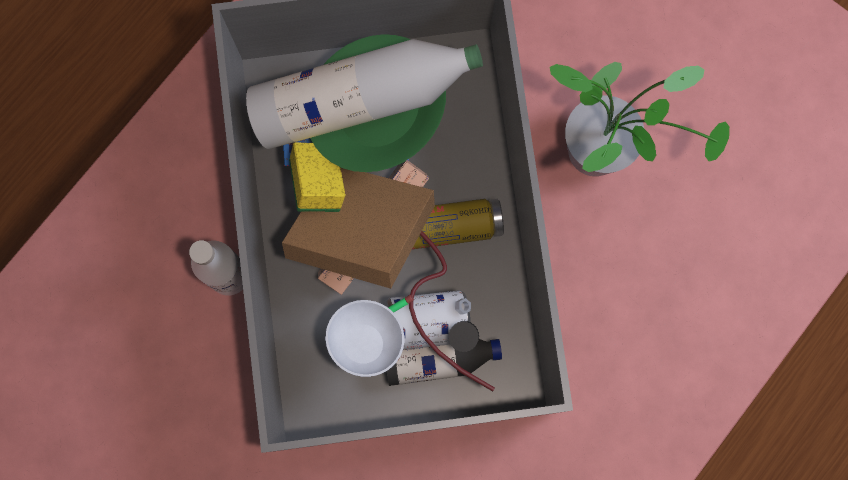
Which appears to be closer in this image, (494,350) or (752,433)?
(494,350)

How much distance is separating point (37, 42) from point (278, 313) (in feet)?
3.904

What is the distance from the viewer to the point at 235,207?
157.2 centimetres

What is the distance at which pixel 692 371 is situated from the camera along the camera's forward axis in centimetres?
176.1

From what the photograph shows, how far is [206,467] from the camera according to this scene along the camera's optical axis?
173.4cm

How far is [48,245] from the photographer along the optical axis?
178.5cm

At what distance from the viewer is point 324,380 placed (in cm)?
175.2

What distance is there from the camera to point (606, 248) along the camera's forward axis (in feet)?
5.870

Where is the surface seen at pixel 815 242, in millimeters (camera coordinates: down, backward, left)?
(4, -1793, -584)

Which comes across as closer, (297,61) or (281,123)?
(281,123)

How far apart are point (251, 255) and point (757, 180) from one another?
0.767 metres

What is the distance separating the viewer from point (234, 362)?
1759 millimetres

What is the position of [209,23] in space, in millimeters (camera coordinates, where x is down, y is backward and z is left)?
(-474, -2631, 470)

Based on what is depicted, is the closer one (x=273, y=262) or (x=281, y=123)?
(x=281, y=123)

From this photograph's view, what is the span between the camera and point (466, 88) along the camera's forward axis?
182.4cm

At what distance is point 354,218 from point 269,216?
0.217 m

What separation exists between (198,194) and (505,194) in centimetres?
46.0
